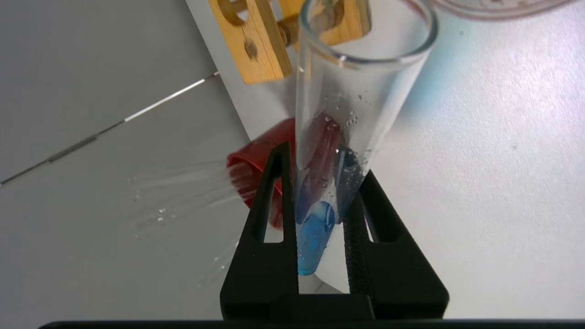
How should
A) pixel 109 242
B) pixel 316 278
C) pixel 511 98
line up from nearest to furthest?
pixel 511 98, pixel 109 242, pixel 316 278

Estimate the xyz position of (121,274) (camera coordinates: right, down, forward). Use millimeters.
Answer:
(-189, 126, 328)

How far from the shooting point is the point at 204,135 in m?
0.37

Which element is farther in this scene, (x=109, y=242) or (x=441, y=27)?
(x=109, y=242)

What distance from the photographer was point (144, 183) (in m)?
0.33

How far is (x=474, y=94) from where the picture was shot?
0.18m

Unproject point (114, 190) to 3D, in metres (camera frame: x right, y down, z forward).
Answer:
(-0.187, 0.030, 0.312)

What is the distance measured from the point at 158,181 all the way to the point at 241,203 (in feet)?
0.40

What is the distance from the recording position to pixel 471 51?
167 mm

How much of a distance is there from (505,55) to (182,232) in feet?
1.18

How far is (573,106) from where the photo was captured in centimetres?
14.9

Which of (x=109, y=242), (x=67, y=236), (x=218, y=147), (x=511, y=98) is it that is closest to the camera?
(x=511, y=98)

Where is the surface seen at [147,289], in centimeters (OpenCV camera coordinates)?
(-17.0, 15.2, 34.9)

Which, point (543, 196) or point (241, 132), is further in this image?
point (241, 132)

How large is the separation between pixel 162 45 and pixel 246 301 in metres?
0.33

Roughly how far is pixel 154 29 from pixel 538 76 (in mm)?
333

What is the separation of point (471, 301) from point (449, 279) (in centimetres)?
2.8

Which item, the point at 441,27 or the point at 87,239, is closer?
the point at 441,27

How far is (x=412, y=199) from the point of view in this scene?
26.8 cm

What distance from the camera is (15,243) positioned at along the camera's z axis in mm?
265

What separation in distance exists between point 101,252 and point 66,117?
144 mm

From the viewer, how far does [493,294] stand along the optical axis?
263 millimetres

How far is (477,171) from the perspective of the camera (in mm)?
206
